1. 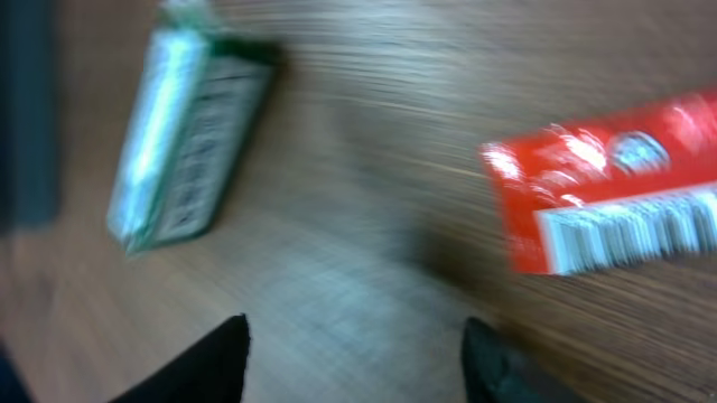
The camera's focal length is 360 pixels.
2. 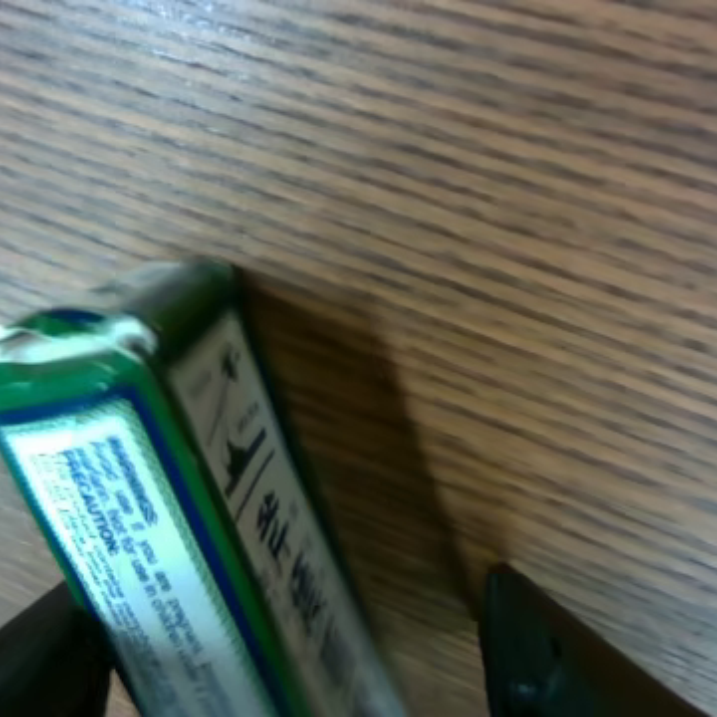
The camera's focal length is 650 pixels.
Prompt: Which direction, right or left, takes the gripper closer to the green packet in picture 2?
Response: left

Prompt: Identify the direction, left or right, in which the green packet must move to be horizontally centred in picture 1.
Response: right

